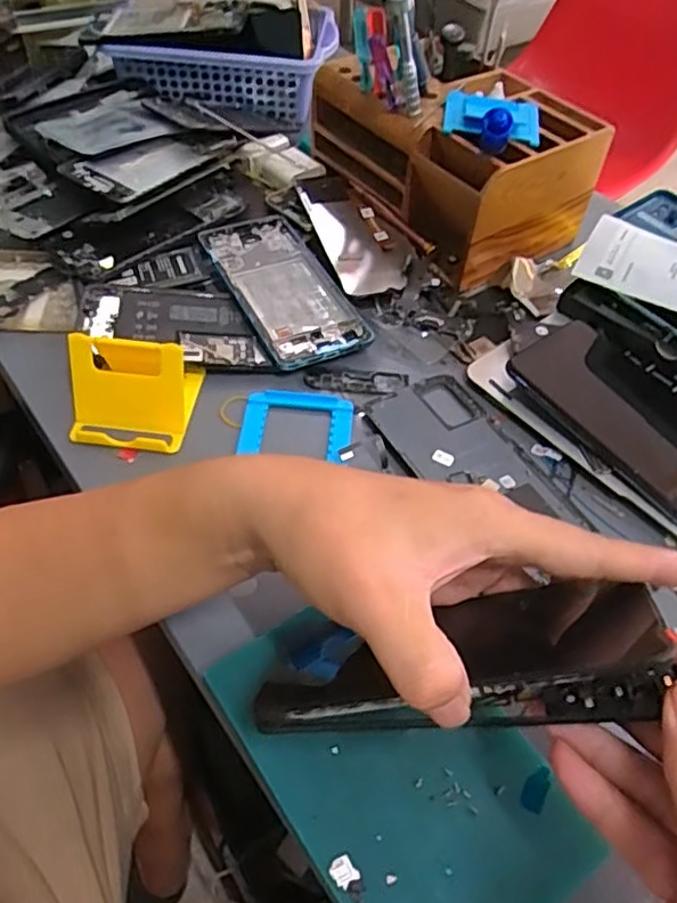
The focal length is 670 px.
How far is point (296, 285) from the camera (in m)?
0.512
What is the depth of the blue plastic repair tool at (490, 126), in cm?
48.7
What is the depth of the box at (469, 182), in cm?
56.4
